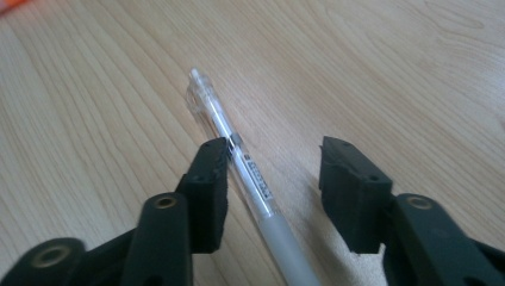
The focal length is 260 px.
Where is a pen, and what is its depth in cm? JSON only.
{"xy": [204, 104], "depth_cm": 14.5}
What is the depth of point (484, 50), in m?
0.147
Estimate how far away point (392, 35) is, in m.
0.158
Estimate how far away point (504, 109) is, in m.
0.130
